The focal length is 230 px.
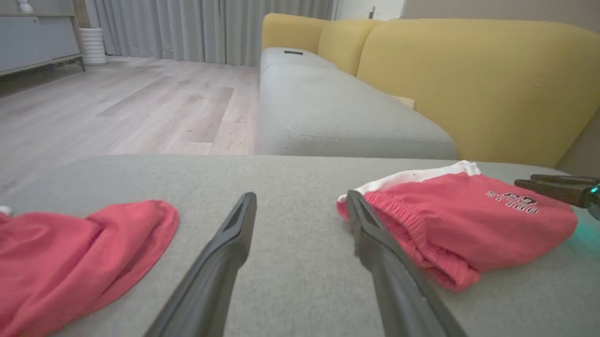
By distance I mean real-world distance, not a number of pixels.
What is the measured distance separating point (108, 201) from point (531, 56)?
91.3 centimetres

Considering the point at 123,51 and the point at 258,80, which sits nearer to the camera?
the point at 258,80

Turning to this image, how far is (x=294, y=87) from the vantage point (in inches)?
34.27

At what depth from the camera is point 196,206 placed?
0.824 ft

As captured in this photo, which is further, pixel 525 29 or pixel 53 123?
pixel 53 123

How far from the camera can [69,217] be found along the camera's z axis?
177 mm

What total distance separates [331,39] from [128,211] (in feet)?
7.69

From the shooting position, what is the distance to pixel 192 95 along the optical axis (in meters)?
1.87

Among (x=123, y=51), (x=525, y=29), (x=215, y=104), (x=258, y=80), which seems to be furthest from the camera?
(x=123, y=51)

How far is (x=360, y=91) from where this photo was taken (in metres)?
0.91

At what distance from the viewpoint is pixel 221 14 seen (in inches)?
119.49

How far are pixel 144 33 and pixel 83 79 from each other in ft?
5.08

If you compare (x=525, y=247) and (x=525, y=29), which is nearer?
(x=525, y=247)

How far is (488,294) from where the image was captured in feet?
0.64

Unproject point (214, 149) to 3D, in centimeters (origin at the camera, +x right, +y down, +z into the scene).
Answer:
(-43.1, -15.0, 115.4)

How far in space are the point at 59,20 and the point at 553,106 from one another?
3.24 meters

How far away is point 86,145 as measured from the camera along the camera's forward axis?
3.439 ft

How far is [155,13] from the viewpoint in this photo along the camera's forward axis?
2915 millimetres

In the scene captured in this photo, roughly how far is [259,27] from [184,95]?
6.628 ft

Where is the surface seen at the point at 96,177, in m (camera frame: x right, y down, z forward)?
(-0.269, -0.001, 0.292)

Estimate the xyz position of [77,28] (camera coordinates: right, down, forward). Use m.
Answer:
(-2.133, -1.446, 2.040)

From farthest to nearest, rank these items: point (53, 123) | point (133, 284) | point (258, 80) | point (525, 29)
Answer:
point (258, 80) → point (53, 123) → point (525, 29) → point (133, 284)

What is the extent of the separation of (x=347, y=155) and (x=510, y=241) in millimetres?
425
